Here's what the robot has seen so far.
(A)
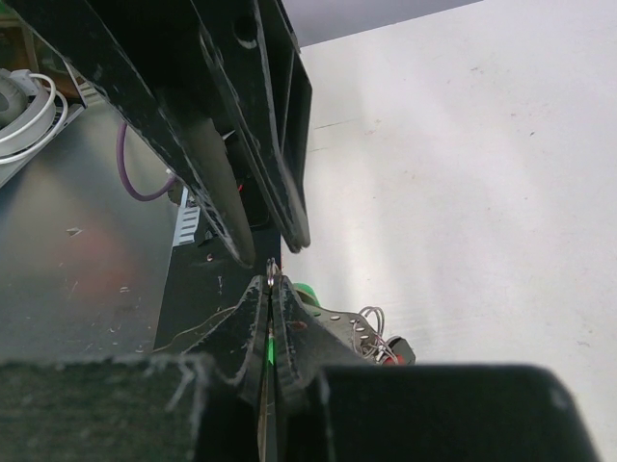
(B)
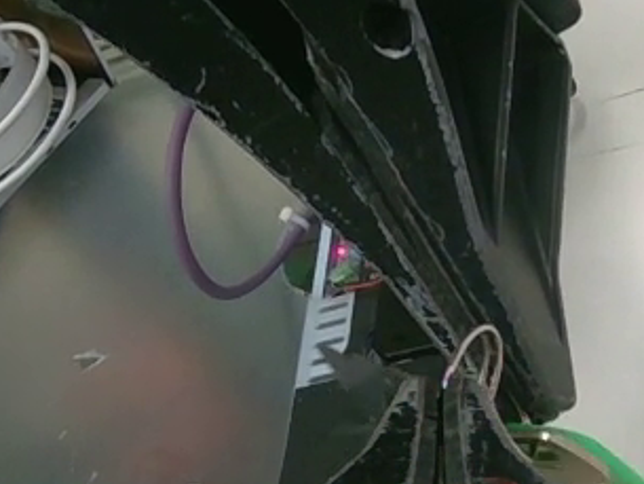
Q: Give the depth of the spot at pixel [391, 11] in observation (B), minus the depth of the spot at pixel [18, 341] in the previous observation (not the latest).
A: -28.6cm.
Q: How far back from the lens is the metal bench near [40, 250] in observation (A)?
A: Roughly 50.5cm.
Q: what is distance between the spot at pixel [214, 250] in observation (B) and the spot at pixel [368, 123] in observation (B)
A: Roughly 43.6cm.
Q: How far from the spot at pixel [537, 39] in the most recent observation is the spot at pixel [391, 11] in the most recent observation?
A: Roughly 5.1cm.
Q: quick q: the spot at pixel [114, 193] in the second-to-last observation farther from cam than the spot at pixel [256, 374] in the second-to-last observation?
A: Yes.
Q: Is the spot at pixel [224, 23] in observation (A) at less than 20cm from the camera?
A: Yes.
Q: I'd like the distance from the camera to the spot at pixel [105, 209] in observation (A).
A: Roughly 52.6cm.
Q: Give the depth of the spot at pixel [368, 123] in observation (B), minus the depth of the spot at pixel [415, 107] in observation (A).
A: -36.7cm.
